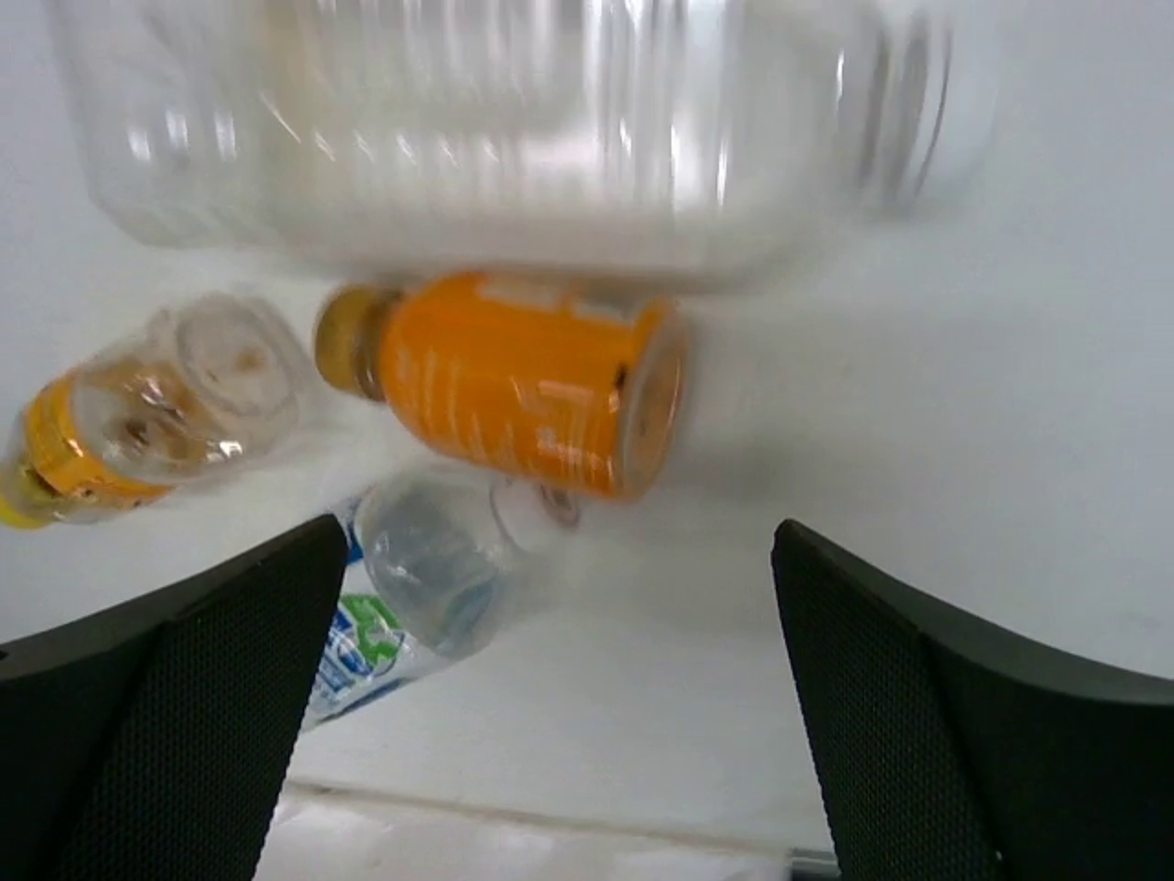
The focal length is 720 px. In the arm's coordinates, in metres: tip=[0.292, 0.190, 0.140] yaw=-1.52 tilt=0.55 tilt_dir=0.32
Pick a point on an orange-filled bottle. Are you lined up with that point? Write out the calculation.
Orange-filled bottle: pixel (527, 377)
Where the gripper would land: (594, 449)
Gap right in the image ≈ -0.020 m
Gap up in the image ≈ 0.017 m
Image right, in the arm's axes = (cos(yaw), sin(yaw)) = (cos(-1.52), sin(-1.52)) = (0.051, -0.999)
Image up, in the arm's axes = (-sin(yaw), cos(yaw)) = (0.999, 0.051)
Move = gap right × image right + gap up × image up = -0.020 × (0.051, -0.999) + 0.017 × (0.999, 0.051) = (0.016, 0.021) m
Goal = tip + move = (0.292, 0.190) + (0.016, 0.021) = (0.308, 0.211) m
Distance to move = √(0.016² + 0.021²) = 0.026 m
Lined up (within 0.02 m)? 0.026 ≥ 0.02, so no
